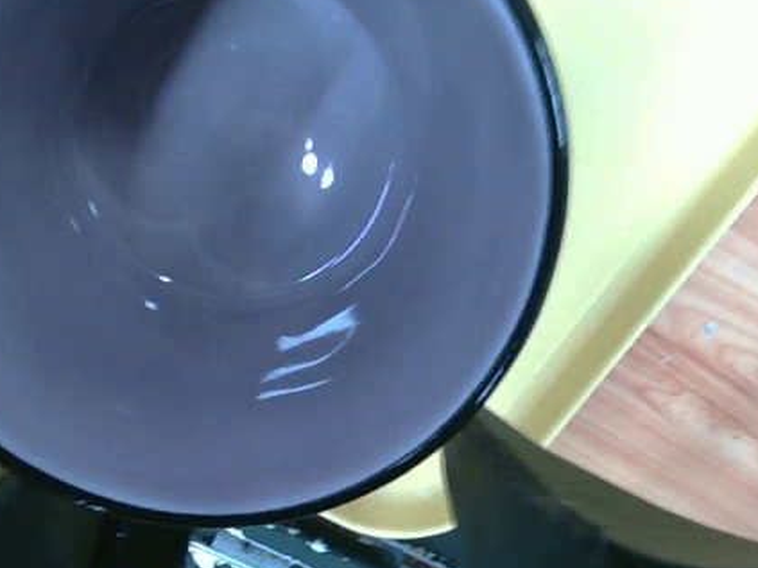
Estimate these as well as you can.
**The yellow tray at (708, 20) sits on which side of the fingers, left or right? Reply in plain English.**
The yellow tray at (708, 20) is positioned to the gripper's right.

**How much more must the gripper move forward for its fingers to be level with the yellow tray at (708, 20)? Round it. Reply in plain English.**
Only counting the approach direction, the yellow tray at (708, 20) is forward of the fingertip plane by 8 centimeters.

